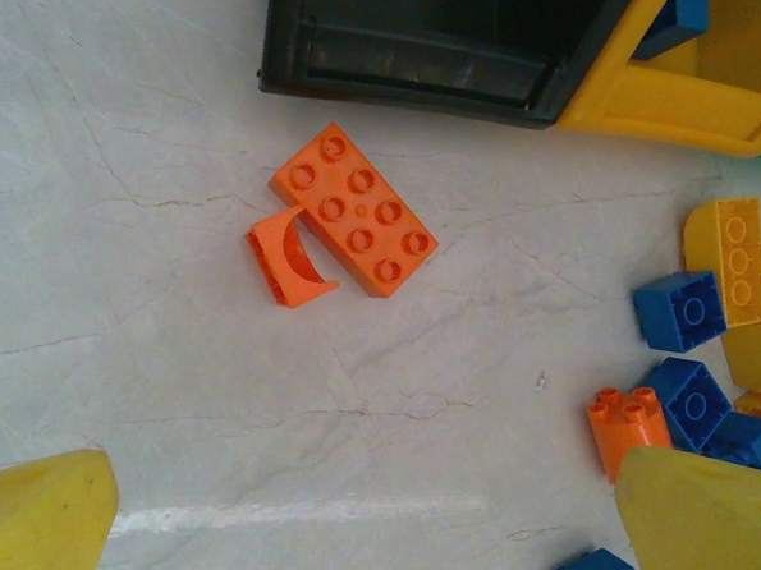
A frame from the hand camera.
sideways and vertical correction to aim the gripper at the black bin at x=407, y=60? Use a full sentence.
The alignment correction needed for the black bin at x=407, y=60 in the gripper's own frame is 1.5 cm to the right and 6.6 cm up.
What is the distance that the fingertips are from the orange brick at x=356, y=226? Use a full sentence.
The separation between the fingertips and the orange brick at x=356, y=226 measures 11.4 cm.
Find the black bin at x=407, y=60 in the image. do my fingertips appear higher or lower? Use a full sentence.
The fingertips are lower in the image.
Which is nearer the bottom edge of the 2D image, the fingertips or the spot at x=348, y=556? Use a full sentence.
The spot at x=348, y=556 is closer to the bottom edge than the fingertips.
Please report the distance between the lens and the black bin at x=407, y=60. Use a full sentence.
The black bin at x=407, y=60 lies at roughly 17.2 cm from the camera.
